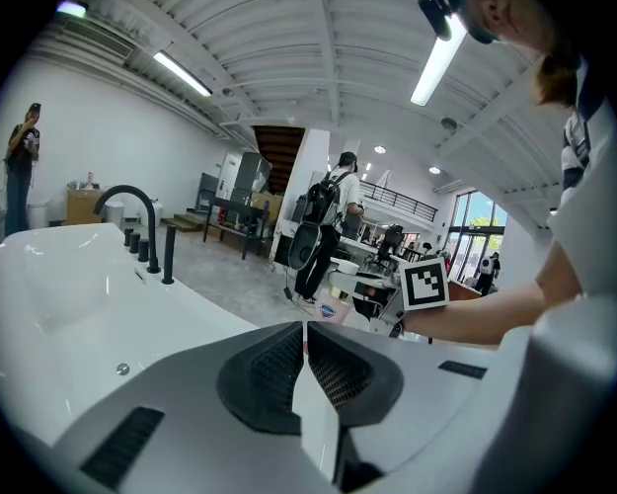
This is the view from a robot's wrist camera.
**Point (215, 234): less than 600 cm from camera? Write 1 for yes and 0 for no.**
1

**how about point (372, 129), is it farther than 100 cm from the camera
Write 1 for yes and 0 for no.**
1

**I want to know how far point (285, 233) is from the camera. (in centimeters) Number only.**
209

